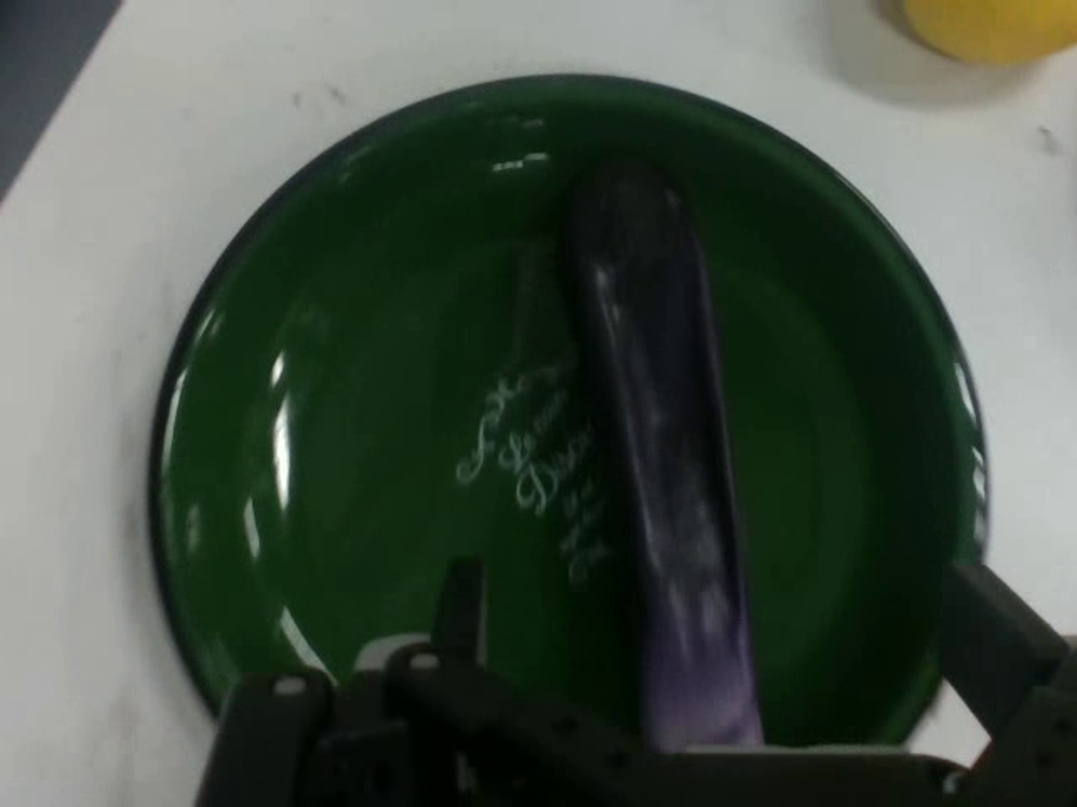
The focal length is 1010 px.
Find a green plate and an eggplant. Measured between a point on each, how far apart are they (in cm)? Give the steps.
Green plate: pixel (337, 503), depth ≈ 29.8 cm
Eggplant: pixel (660, 503), depth ≈ 27.5 cm
Offset across the image ≈ 9.2 cm
Depth offset = 29.8 − 27.5 = 2.3 cm
Total distance = √(offset across the image² + depth offset²) = √(9.2² + 2.3²) = 9.5 cm
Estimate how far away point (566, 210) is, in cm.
30.4
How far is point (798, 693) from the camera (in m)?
0.288
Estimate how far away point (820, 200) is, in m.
0.299
